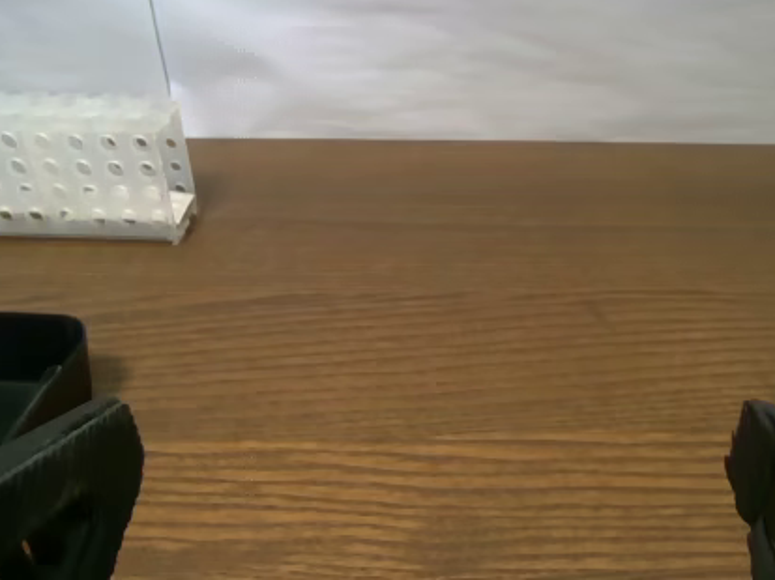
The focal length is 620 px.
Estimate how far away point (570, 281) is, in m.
0.431
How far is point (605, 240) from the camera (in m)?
0.479
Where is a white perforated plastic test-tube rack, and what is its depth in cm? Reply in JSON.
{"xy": [30, 165], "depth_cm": 42.6}
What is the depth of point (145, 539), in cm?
25.9
